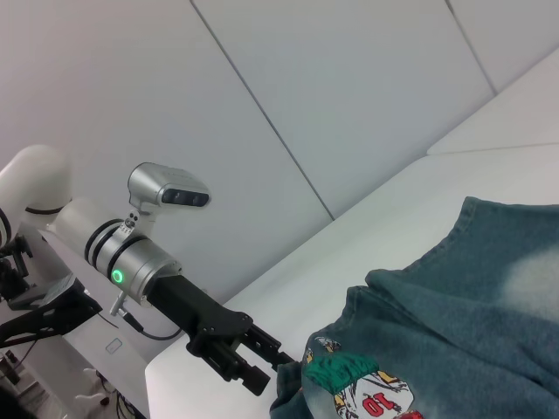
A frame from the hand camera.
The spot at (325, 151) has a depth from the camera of 92.0 centimeters.
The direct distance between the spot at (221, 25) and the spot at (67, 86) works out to 25.3 centimeters.
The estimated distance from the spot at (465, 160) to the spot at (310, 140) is 25.9 centimeters.
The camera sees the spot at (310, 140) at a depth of 90.9 centimeters.
